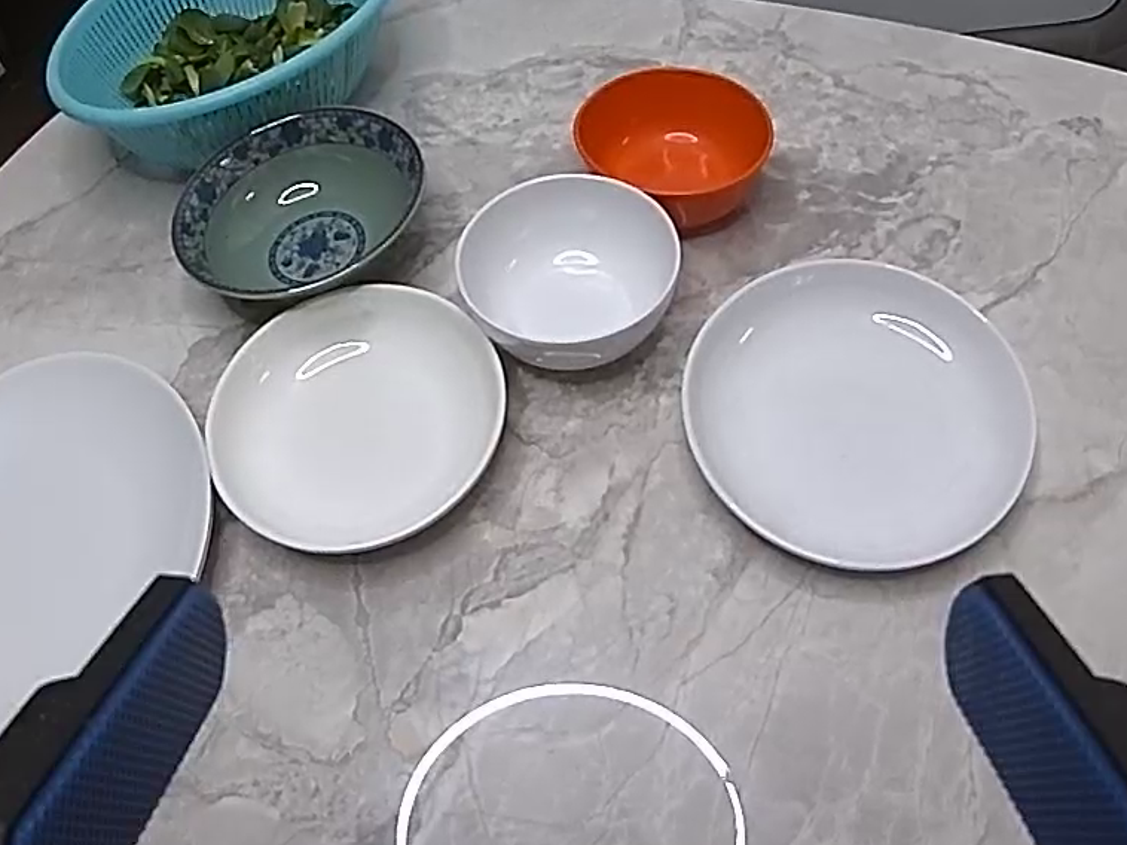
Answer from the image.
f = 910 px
What's bigger in reality, the small white bowl at (565,265) or the white plate at (855,406)? white plate
Moving the white plate at (855,406) toward the grey bowl at (309,198): is that a move to the left or to the right in this view? left
The white plate at (855,406) is fixed in place; which horizontal direction should the small white bowl at (565,265) be shifted to reach it? right
The orange bowl at (690,137) is fixed in place; which horizontal direction should the grey bowl at (309,198) be shifted to reach it? right
which way does the small white bowl at (565,265) move in the image to get to the white plate at (855,406), up or down? down
To get to the orange bowl at (690,137), what vertical direction in the photo does the white plate at (855,406) need to move in? up
